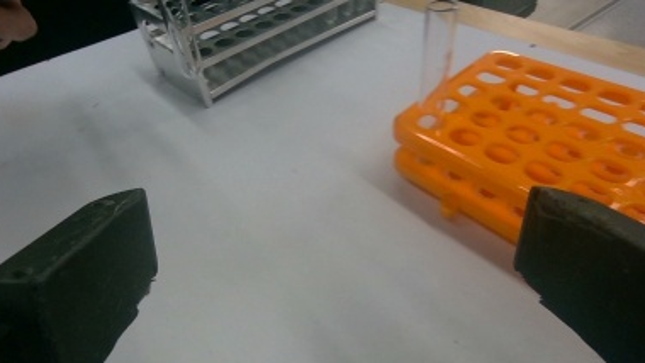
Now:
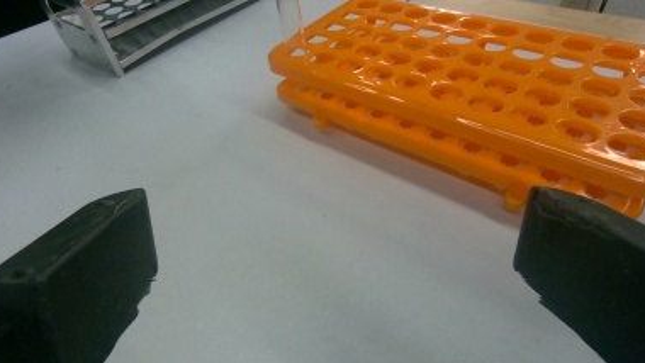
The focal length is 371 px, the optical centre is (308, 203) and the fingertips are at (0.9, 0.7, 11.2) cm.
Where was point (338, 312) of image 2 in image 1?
out of view
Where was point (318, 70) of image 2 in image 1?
[445, 144]
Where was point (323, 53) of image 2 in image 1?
[453, 123]
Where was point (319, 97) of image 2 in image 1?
[447, 176]
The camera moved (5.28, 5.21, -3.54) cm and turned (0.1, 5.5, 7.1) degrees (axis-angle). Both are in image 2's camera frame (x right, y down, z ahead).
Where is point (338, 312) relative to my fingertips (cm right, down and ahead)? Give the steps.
In image 1: out of view, so can't triangulate
Depth ~ 18.2 cm
Right of the camera = (x - centre x) * depth / focal length = (338 - 308) * 18.2 / 371 = 1.5 cm
Down from the camera = (y - centre y) * depth / focal length = (312 - 203) * 18.2 / 371 = 5.3 cm
Offset = (right, down, depth) - fingertips = (1.5, 5.3, 18.2) - (0.9, 0.7, 11.2) = (0.6, 4.6, 7.0) cm
If I closed now, would that point be between the fingertips? no
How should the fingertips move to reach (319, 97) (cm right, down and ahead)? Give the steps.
In image 1: (447, 176)
Lens distortion: small
Corrected for the turn = (447, 176) rotated by (-0.1, -5.5, -7.1) degrees = (404, 163)
Shift in x = 404 - 319 = 85 px
Pixels from centre = 404 - 308 = 96 px
Depth = (focal length * move right - pixels from centre * move ahead) / shift = (371 * 5.28 - 96 * (-3.54)) / 85 = (1958.88 - (-339.84)) / 85 = 2298.72 / 85 = 27.0 cm
Right of the camera = (x - centre x) * depth / focal length = (319 - 308) * 27.0 / 371 = 0.8 cm
Down from the camera = (y - centre y) * depth / focal length = (97 - 203) * 27.0 / 371 = -7.7 cm
Offset = (right, down, depth) - fingertips = (0.8, -7.7, 27.0) - (0.9, 0.7, 11.2) = (-0.1, -8.4, 15.8) cm
If I closed now, would that point be between the fingertips? no
